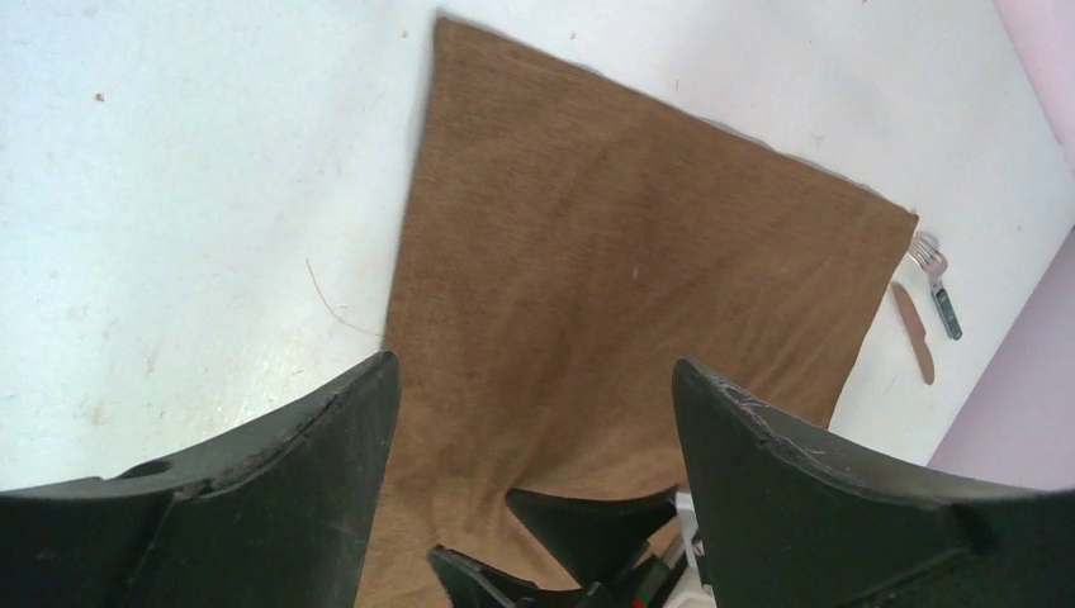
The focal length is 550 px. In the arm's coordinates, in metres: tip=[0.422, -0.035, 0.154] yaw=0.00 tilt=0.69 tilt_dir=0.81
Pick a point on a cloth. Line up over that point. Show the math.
Cloth: pixel (625, 243)
Going straight down, the gripper lands at: (389, 243)
Error right in the picture ≈ 0.145 m
Error up in the picture ≈ -0.022 m
Picture right, in the arm's axes = (cos(yaw), sin(yaw)) = (cos(0.00), sin(0.00)) = (1.000, 0.000)
Picture up, in the arm's axes = (-sin(yaw), cos(yaw)) = (0.000, 1.000)
Move = error right × picture right + error up × picture up = 0.145 × (1.000, 0.000) + (-0.022) × (0.000, 1.000) = (0.145, -0.022) m
New position = tip + move = (0.422, -0.035) + (0.145, -0.022) = (0.567, -0.057) m
Length of the move = √(0.145² + (-0.022)²) = 0.147 m
Lined up to begin with (within 0.02 m)? 0.147 ≥ 0.02, so no
